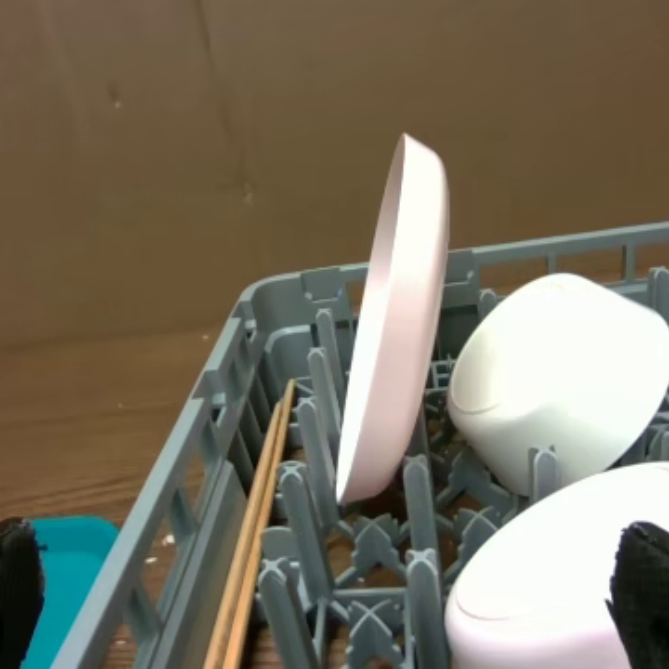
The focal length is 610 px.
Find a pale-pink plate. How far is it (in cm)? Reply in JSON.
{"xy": [407, 262], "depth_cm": 22.2}
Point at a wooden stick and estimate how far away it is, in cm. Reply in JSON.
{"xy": [283, 433], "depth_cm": 40.4}
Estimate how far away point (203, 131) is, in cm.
57.6
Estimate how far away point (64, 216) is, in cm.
62.6
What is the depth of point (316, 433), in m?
0.32
